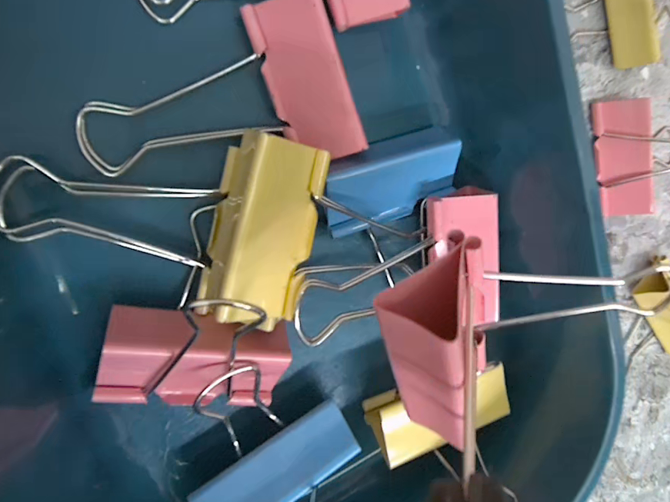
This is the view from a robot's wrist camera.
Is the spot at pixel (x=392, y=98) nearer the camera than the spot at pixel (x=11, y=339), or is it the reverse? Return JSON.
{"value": "spot at pixel (x=11, y=339)"}
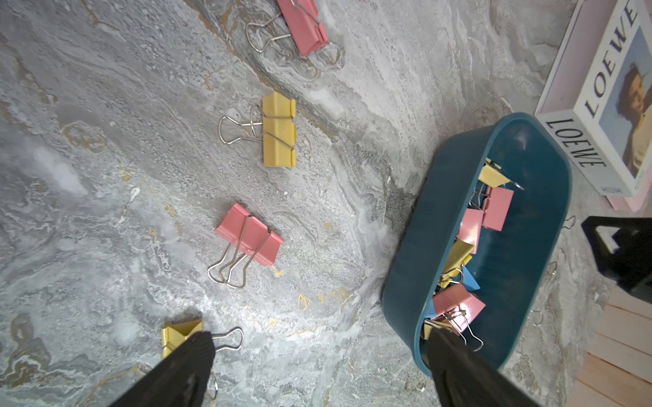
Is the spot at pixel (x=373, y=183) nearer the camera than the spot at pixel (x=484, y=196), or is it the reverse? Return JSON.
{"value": "spot at pixel (x=373, y=183)"}
